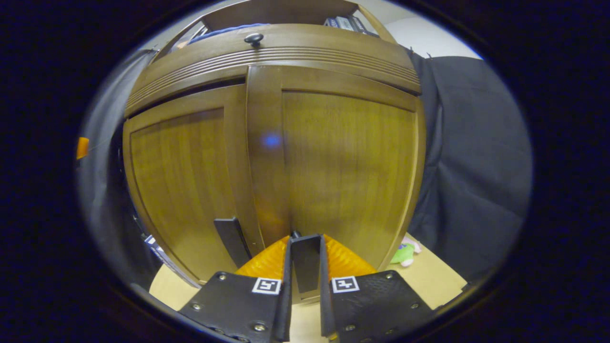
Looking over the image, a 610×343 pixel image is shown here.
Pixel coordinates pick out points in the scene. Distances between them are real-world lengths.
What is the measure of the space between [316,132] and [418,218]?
48.40 inches

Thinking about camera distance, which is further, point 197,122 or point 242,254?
point 242,254

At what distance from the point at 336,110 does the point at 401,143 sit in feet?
0.39

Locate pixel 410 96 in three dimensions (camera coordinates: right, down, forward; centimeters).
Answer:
(16.8, -14.3, 17.2)

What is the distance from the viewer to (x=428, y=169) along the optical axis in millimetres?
789

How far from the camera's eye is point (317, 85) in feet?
0.46

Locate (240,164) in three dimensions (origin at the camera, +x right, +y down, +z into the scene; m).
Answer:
(-0.074, -0.014, 0.164)

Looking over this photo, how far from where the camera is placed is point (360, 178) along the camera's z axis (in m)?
0.20

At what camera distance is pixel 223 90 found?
135 mm

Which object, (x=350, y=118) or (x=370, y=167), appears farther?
(x=370, y=167)

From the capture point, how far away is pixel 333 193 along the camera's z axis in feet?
0.63

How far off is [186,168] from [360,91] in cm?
24.7

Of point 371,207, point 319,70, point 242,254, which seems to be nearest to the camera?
point 319,70

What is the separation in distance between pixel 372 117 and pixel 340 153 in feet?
0.23

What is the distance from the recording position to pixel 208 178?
164 millimetres

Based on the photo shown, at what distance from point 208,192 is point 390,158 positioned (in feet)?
0.84

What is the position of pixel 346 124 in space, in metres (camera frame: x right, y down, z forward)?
(0.048, -0.068, 0.168)

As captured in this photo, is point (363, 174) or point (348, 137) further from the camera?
point (363, 174)

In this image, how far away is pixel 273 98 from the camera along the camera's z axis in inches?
5.19

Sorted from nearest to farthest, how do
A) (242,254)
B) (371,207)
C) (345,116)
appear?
(345,116), (242,254), (371,207)

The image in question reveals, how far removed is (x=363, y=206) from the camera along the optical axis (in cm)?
21.6

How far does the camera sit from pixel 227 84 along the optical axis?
0.14m

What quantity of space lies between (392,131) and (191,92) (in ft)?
0.95
